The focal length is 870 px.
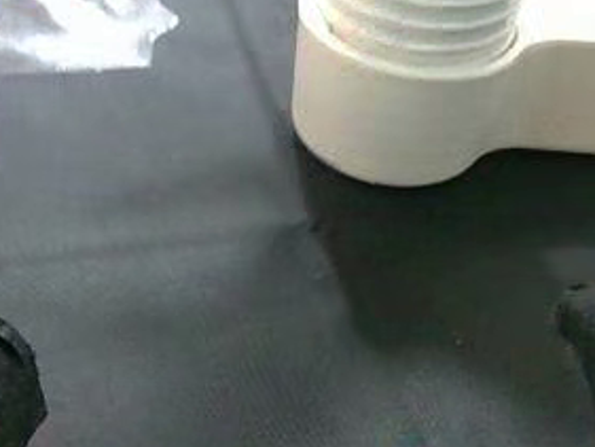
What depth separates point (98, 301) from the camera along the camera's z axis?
0.189 metres

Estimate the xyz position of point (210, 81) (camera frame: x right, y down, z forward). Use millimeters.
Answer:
(-26, -42, 254)

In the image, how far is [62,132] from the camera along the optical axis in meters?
0.229

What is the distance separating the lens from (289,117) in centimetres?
24.5

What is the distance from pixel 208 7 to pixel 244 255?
0.112 meters

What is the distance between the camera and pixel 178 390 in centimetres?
17.5

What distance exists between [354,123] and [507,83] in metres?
0.038

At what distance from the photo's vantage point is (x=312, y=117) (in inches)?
8.74

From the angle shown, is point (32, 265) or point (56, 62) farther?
point (56, 62)

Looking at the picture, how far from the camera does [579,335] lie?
10.2 cm

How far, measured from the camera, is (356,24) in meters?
0.198

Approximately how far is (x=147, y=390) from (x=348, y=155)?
8.2 centimetres

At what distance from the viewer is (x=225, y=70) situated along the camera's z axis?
0.258m

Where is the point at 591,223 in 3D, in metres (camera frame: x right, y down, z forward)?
(0.075, 0.000, 0.226)

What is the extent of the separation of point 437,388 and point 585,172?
90mm

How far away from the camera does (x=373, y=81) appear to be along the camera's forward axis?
203mm

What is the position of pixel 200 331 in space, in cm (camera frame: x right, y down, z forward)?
(-2.2, 2.4, 18.6)

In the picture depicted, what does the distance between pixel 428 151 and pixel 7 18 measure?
140 mm

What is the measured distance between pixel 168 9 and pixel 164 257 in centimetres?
11.1

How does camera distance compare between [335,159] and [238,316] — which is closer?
[238,316]

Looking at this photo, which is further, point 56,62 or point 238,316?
point 56,62
